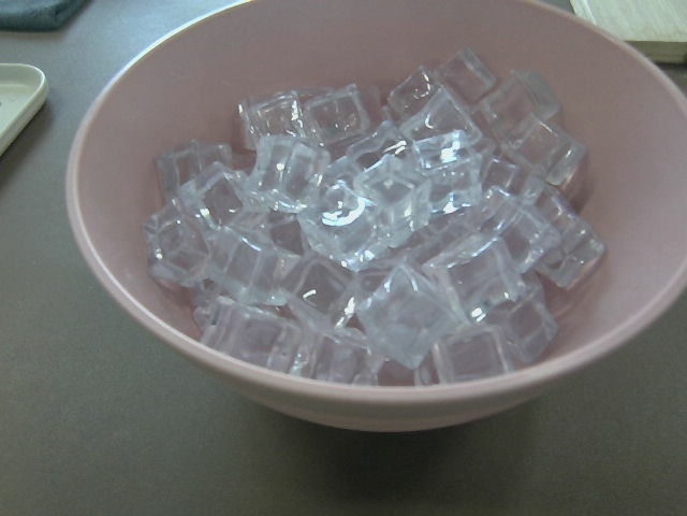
farther from viewpoint pixel (402, 59) vs pixel (188, 431):
pixel (402, 59)
sensor-to-pixel (87, 373) distance (cm):
21.6
depth to pixel (283, 425) (cm):
19.9
pixel (671, 428) z-depth (cm):
19.5
lens-to-pixel (99, 189) distance (cm):
17.2
viewer distance to pixel (278, 418) (cm):
20.1
